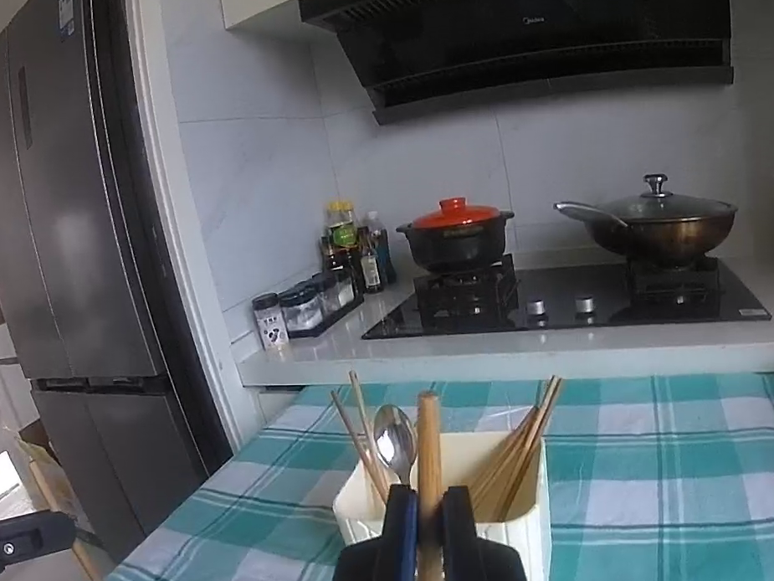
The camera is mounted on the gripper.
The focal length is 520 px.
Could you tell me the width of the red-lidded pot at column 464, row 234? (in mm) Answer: Approximately 204 mm.
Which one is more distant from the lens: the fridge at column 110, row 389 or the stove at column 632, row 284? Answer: The fridge.
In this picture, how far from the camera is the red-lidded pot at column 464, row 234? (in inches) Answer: Approximately 39.5 in.
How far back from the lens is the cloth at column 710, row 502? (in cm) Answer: Approximately 46.8 cm.
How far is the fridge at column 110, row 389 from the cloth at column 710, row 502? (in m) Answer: Approximately 1.292 m.
